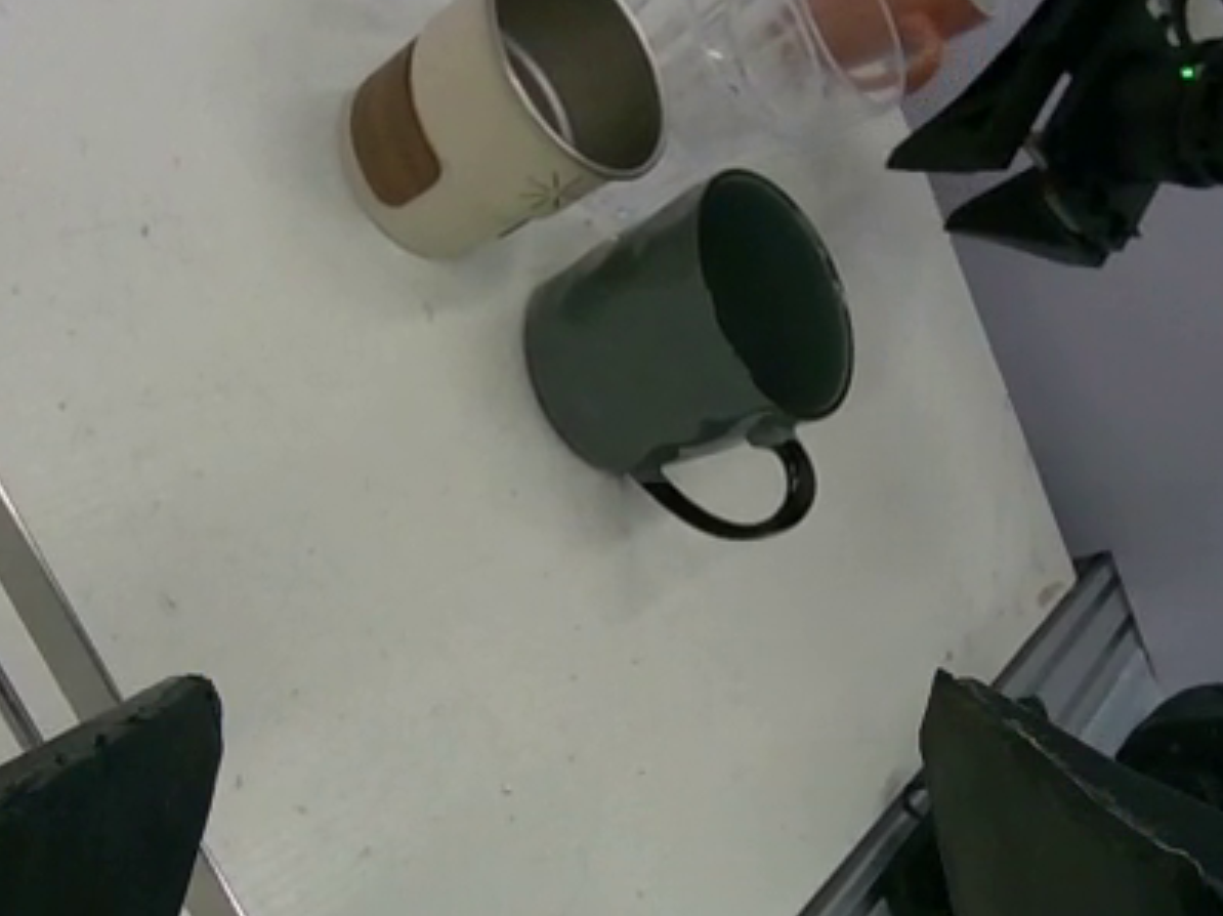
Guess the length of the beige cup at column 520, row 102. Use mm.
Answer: 107
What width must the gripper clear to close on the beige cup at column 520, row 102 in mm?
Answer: 68
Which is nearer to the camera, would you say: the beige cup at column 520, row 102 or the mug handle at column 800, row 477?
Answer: beige cup
